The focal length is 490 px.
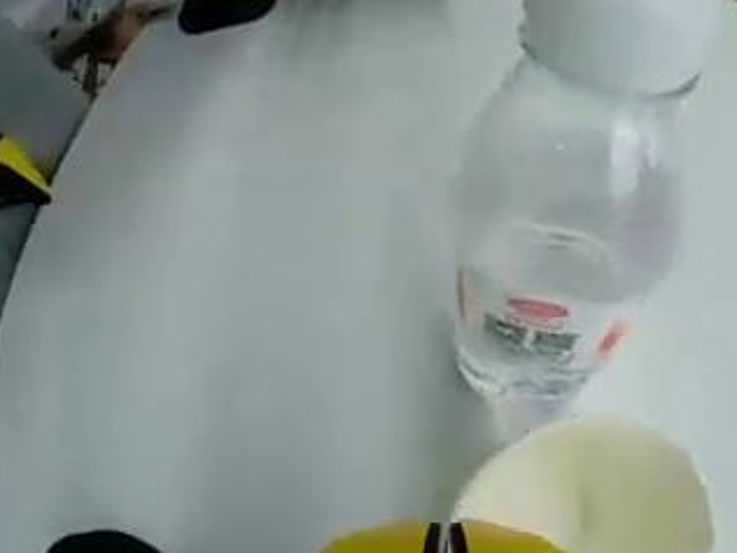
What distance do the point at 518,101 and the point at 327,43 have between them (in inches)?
12.18

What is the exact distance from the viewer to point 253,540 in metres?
0.187

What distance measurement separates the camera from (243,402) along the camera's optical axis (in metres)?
0.219

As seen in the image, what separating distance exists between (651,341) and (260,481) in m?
0.190

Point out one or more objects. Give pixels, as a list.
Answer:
- paper cup (588, 521)
- water bottle (577, 218)

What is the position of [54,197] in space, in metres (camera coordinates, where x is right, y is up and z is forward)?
(-0.248, 0.064, 0.325)

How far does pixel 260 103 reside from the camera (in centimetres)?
32.6

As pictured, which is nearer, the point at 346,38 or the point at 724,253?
the point at 724,253

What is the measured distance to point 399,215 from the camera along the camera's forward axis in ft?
0.843

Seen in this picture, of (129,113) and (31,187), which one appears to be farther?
(129,113)

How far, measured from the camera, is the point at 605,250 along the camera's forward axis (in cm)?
9.2

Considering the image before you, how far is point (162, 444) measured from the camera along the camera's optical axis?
215mm

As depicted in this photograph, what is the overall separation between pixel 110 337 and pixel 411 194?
18.7cm

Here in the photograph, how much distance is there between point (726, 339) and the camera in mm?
192

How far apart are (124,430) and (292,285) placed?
0.117 metres

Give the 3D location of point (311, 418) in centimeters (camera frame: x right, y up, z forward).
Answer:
(-2.6, -6.2, 21.0)

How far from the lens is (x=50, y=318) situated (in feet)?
0.874

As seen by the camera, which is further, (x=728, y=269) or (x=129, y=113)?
(x=129, y=113)
